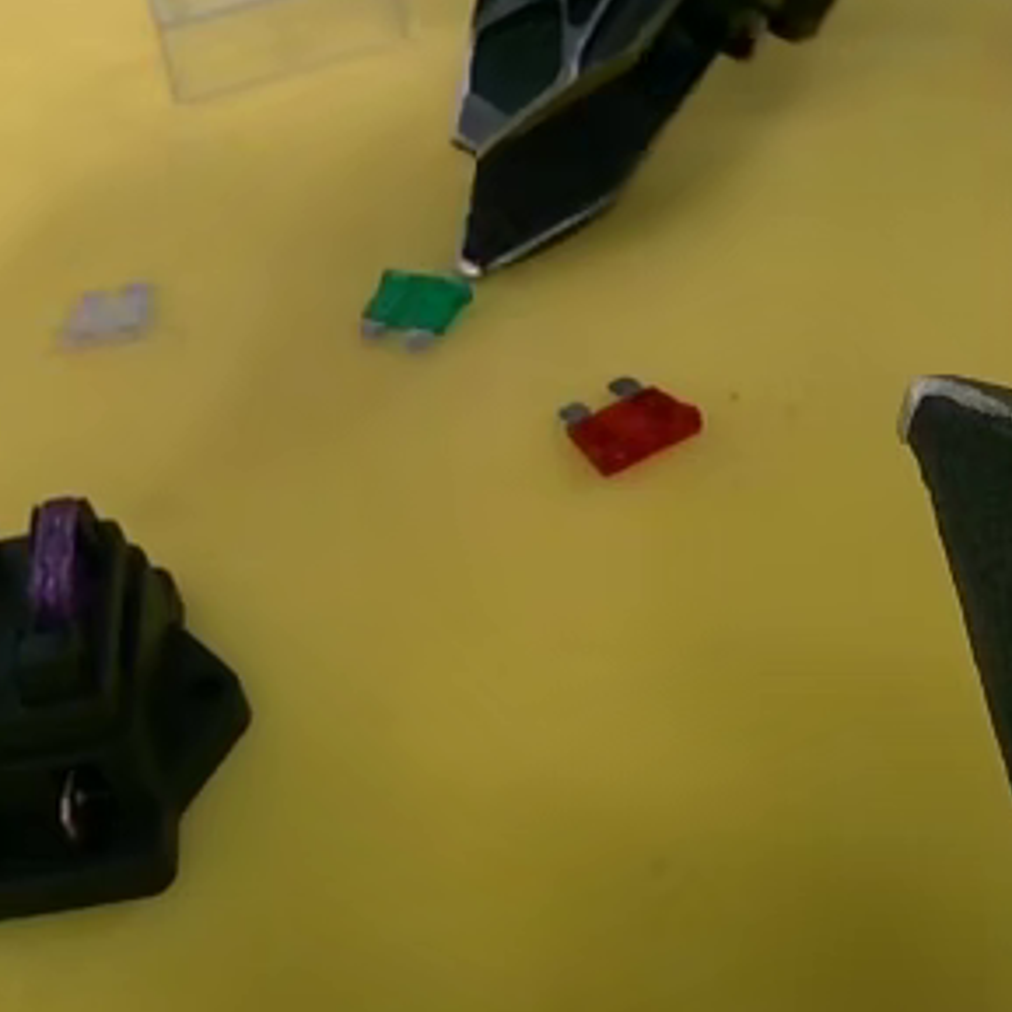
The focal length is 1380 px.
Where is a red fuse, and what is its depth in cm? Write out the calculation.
Pixel: (646, 421)
Opposite edges: (578, 447), (675, 398)
Span in the image = √((675 - 578)² + (447 - 398)²) = 109 px
True span ≈ 1.8 cm
Distance = focal length × true span / span in the image = 1380 × 1.8 / 109 = 22.8 cm
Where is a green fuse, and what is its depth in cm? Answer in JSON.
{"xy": [414, 302], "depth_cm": 25.8}
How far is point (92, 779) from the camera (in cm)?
17.3
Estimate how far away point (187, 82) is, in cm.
36.6
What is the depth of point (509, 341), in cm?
24.2
